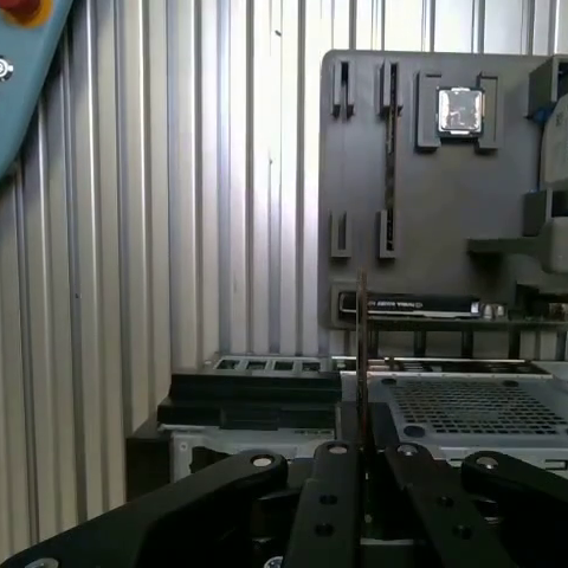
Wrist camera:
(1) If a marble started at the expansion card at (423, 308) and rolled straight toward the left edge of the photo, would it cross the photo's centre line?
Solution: yes
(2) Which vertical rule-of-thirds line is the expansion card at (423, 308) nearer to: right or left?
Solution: right
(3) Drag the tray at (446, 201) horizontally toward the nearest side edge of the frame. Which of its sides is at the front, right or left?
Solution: right
